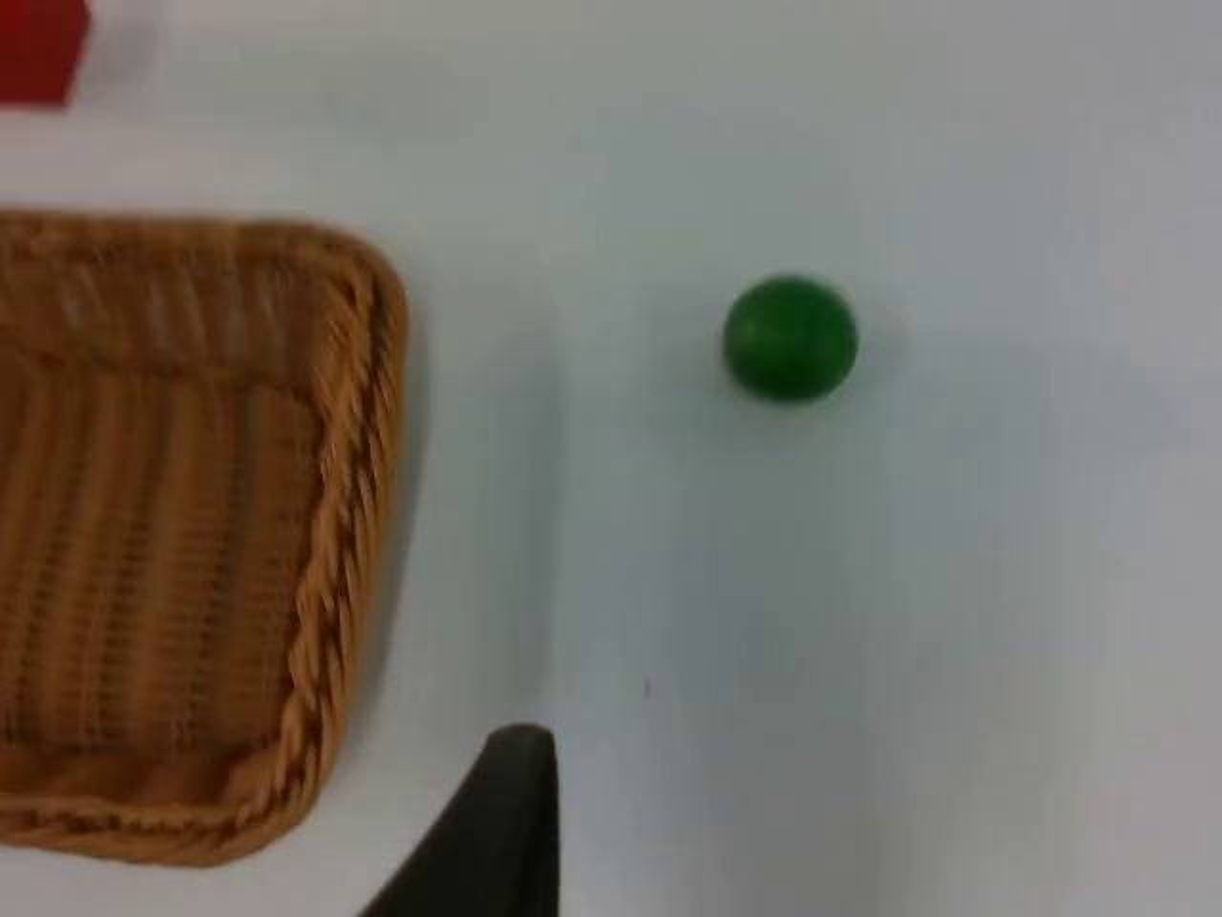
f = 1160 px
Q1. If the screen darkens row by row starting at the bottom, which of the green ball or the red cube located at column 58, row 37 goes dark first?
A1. the green ball

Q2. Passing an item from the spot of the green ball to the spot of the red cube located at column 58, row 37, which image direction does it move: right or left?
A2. left

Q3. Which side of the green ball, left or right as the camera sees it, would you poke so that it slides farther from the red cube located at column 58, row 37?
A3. left

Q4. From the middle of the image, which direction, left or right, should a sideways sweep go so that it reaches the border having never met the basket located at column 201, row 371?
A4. right

